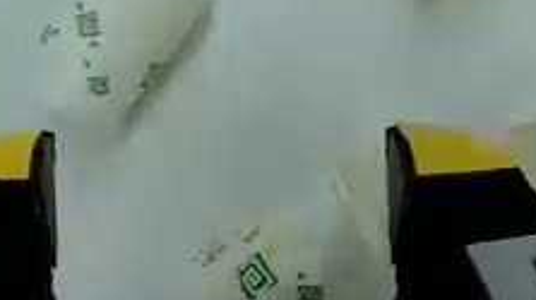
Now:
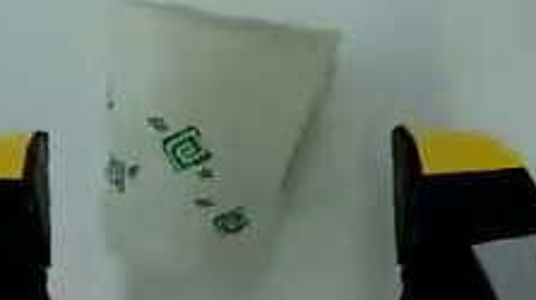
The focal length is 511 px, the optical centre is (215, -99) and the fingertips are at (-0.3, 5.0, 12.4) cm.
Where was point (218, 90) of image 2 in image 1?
out of view
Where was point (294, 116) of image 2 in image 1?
[163, 33]
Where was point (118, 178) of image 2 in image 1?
[45, 36]
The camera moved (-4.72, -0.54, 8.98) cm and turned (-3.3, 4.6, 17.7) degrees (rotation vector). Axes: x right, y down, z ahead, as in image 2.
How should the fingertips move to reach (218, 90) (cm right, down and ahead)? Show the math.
Match in image 1: out of view, so can't triangulate
Depth ≈ 12.7 cm
Right of the camera ≈ 0.1 cm
Down from the camera ≈ 5.0 cm
Offset = (right, down, depth) - fingertips = (0.1, 5.0, 12.7) - (-0.3, 5.0, 12.4) = (0.4, 0.0, 0.3) cm
Between the fingers? yes
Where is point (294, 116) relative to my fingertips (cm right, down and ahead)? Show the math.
Match in image 1: (163, 33)
Lens distortion: large, but it mostly cancels out here
With the camera's turn undone = (163, 33) rotated by (3.3, -4.6, -17.7) degrees = (161, 19)
Shift in x = 161 - 294 = -133 px
Pixels from centre = 161 - 215 = -54 px
Depth = (focal length × move right - pixels from centre × move ahead) / shift = (511 × (-4.72) - (-54) × 8.98) / (-133) = (-2411.92 - (-484.92)) / (-133) = -1927 / (-133) = 14.5 cm
Right of the camera ≈ 2.4 cm
Down from the camera ≈ 6.6 cm
Offset = (right, down, depth) - fingertips = (2.4, 6.6, 14.5) - (-0.3, 5.0, 12.4) = (2.7, 1.6, 2.1) cm
Between the fingers? no
